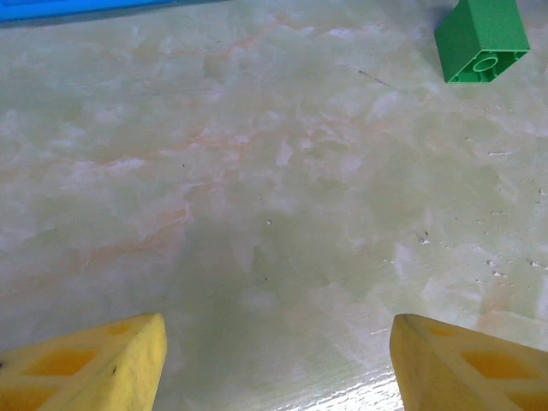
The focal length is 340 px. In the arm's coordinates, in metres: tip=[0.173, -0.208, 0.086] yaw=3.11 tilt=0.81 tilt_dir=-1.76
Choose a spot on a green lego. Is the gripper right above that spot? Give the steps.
Green lego: at (482, 38)
Going straight down, the gripper lands at: (253, 307)
Error right in the picture ≈ 0.119 m
Error up in the picture ≈ 0.146 m
Picture right, in the arm's axes = (cos(yaw), sin(yaw)) = (cos(3.11), sin(3.11)) = (-1.000, 0.032)
Picture up, in the arm's axes = (-sin(yaw), cos(yaw)) = (-0.032, -1.000)
Move = error right · picture right + error up · picture up = 0.119 · (-1.000, 0.032) + 0.146 · (-0.032, -1.000) = (-0.124, -0.142) m
Goal = tip + move = (0.173, -0.208) + (-0.124, -0.142) = (0.049, -0.350) m
Distance to move = √((-0.124)² + (-0.142)²) = 0.189 m
Lined up (within 0.02 m)? 0.189 ≥ 0.02, so no
